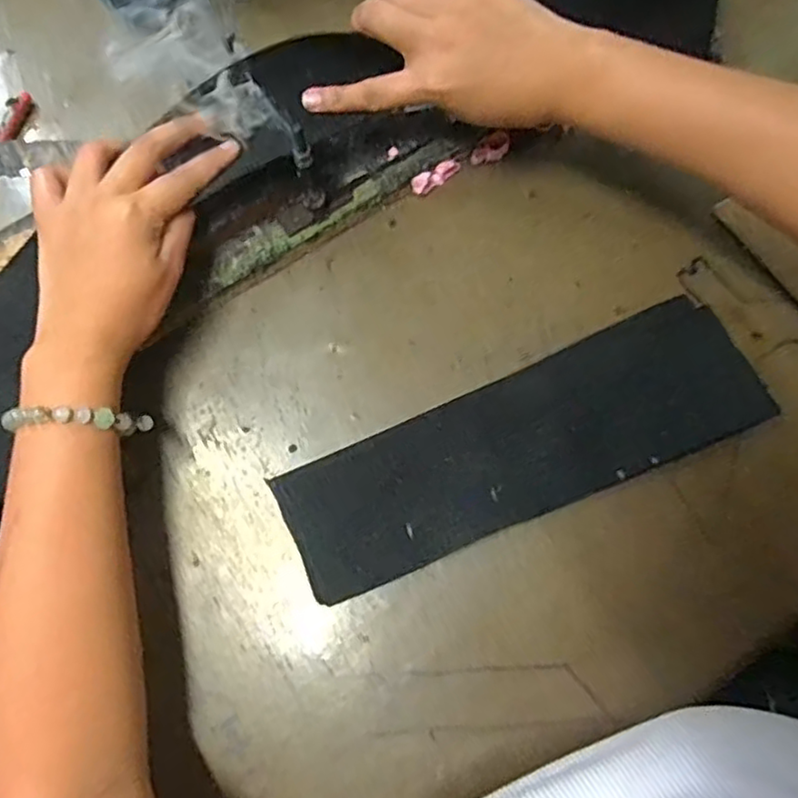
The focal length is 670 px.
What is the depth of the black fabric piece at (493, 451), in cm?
40.2
